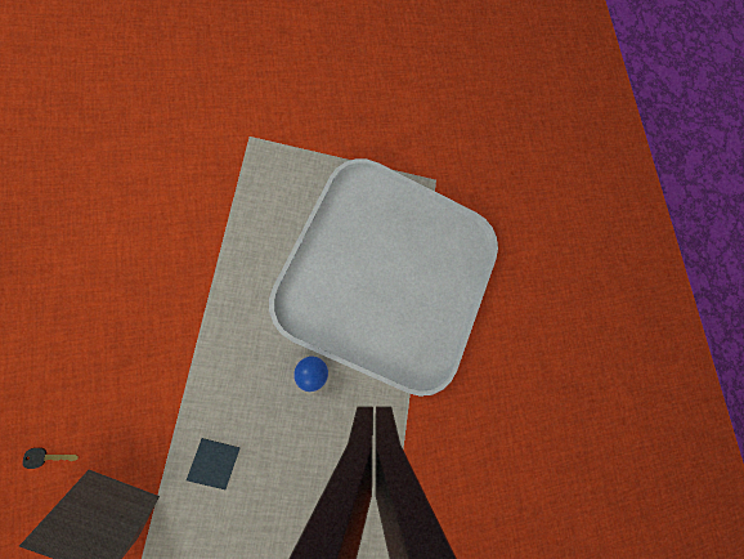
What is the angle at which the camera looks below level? 77 deg
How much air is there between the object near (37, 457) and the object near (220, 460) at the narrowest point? 12.0 cm
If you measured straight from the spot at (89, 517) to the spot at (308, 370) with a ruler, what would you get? 25.9 cm
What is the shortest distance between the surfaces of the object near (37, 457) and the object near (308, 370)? 24.9 cm
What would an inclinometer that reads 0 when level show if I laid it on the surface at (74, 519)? 60 deg
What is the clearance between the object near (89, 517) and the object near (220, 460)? 3.1 cm
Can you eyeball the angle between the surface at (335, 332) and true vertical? 90 deg
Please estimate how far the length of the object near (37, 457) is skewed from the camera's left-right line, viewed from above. 3 deg
